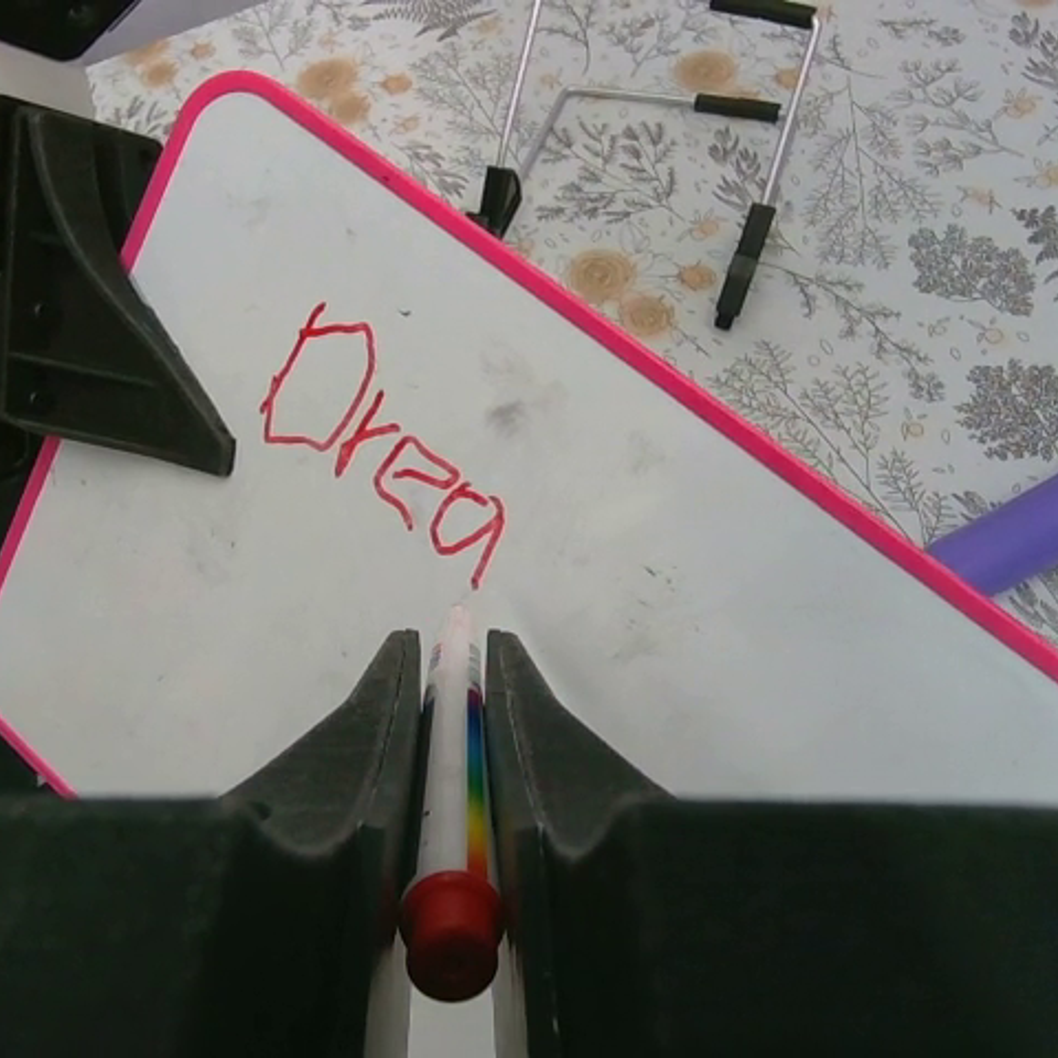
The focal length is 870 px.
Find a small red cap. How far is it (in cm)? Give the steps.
Location: (452, 915)
Opposite edges: (451, 871), (451, 1001)
Apparent span = 1001 − 871 = 130 px
True span ≈ 1.2 cm
Distance from the camera = focal length × true span / apparent span = 870 × 1.2 / 130 = 8.0 cm
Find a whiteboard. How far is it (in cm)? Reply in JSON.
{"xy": [757, 640], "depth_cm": 22.3}
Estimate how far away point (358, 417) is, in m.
0.258
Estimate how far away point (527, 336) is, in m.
0.235
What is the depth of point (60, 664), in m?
0.324
